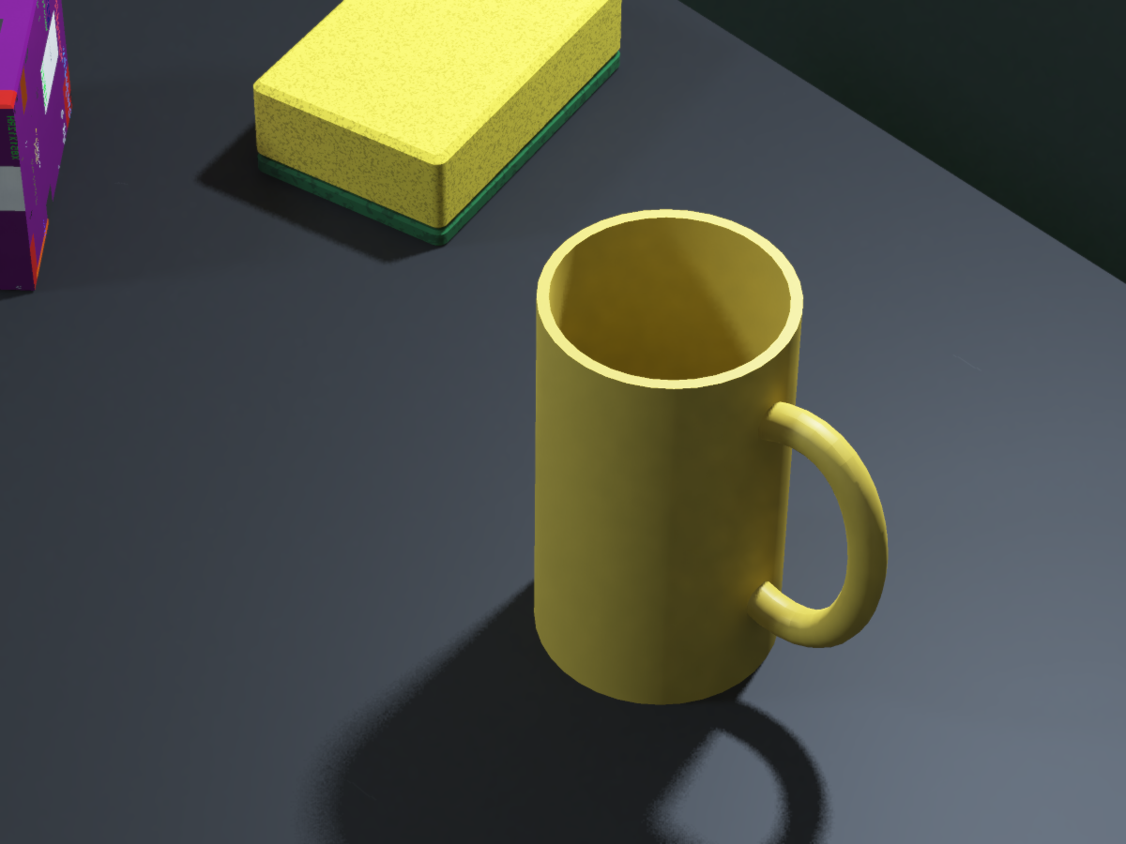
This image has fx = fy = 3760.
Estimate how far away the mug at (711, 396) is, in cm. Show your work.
Real size ≈ 12.9 cm
Endpoints: (709, 696), (713, 216)
Apparent size = √((713 − 709)² + (696 − 216)²) = 480 px
Distance = focal length × real size ÷ apparent size = 3760 × 12.9 ÷ 480 = 101.0 cm
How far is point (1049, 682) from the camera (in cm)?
99.1
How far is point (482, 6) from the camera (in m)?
1.140
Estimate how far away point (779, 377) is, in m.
0.921
